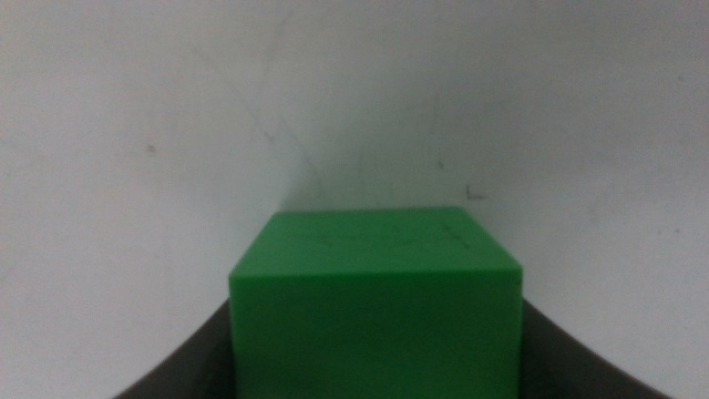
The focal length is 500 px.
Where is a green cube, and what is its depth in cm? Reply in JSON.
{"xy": [374, 293], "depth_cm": 9.1}
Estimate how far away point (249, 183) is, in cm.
13.2
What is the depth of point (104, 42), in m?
0.125
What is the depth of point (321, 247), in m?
0.105
